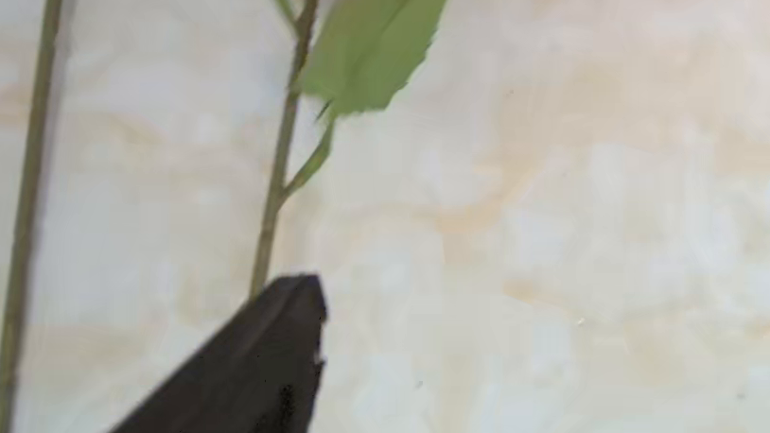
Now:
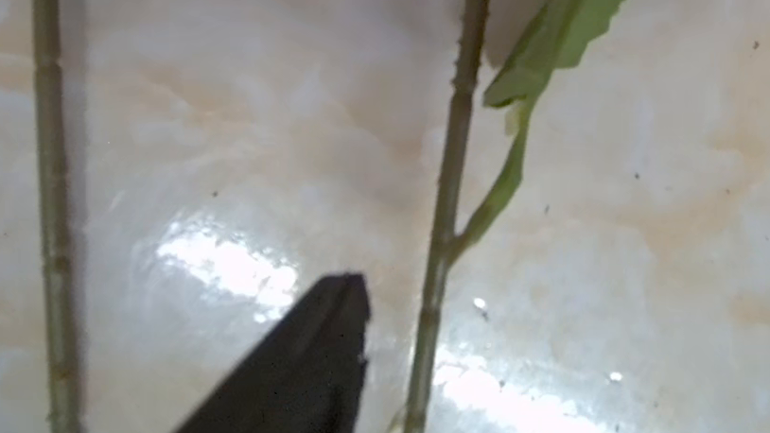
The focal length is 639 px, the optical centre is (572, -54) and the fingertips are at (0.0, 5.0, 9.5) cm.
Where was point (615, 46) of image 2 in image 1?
[412, 98]
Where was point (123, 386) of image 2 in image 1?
[54, 340]
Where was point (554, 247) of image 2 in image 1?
[370, 237]
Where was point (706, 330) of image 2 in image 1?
[484, 302]
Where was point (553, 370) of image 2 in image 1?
[370, 333]
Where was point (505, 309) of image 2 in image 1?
[335, 285]
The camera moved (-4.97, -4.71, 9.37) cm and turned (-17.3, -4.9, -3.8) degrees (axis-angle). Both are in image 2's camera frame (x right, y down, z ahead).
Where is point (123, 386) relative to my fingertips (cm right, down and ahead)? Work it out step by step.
In image 1: (54, 340)
Lens distortion: small
With the camera's turn undone = (54, 340) rotated by (17.3, 4.9, 3.8) degrees = (174, 69)
Shift in y = 69 - 386 = -317 px
Pixels from centre = 69 - (-54) = 123 px
Depth = (focal length × move down - pixels from centre × move ahead) / shift = (639 × (-4.71) - 123 × 9.37) / (-317) = (-3009.69 - 1152.51) / (-317) = -4162.2 / (-317) = 13.1 cm
Right of the camera ≈ -9.3 cm
Down from the camera ≈ 8.5 cm
Offset = (right, down, depth) - fingertips = (-9.3, 8.5, 13.1) - (0.0, 5.0, 9.5) = (-9.3, 3.5, 3.6) cm
Would the fingertips close on that exact spot? no
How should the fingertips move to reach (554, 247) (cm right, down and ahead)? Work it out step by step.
In image 1: (370, 237)
Lens distortion: small
With the camera's turn undone = (370, 237) rotated by (17.3, 4.9, 3.8) degrees = (432, 12)
Shift in y = 12 - 247 = -235 px
Pixels from centre = 12 - (-54) = 66 px
Depth = (focal length × move down - pixels from centre × move ahead) / shift = (639 × (-4.71) - 66 × 9.37) / (-235) = (-3009.69 - 618.42) / (-235) = -3628.11 / (-235) = 15.4 cm
Right of the camera ≈ -0.4 cm
Down from the camera ≈ 6.8 cm
Offset = (right, down, depth) - fingertips = (-0.4, 6.8, 15.4) - (0.0, 5.0, 9.5) = (-0.4, 1.8, 5.9) cm
Would the fingertips close on that exact spot? no
